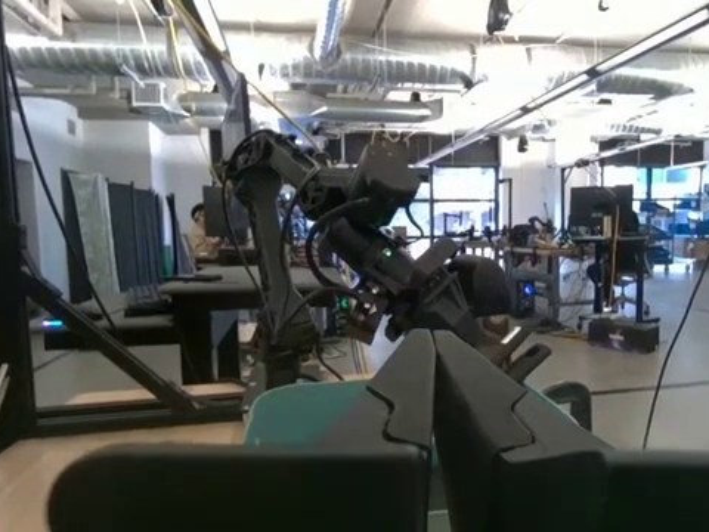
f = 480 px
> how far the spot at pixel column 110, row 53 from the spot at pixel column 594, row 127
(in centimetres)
482.6 centimetres
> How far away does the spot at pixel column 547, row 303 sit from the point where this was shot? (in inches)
182.8 inches
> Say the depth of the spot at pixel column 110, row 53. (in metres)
3.985 metres
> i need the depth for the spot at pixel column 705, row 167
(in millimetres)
5044 millimetres
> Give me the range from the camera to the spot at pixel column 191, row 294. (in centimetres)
116.7 centimetres
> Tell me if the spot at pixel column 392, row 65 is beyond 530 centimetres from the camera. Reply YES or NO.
NO
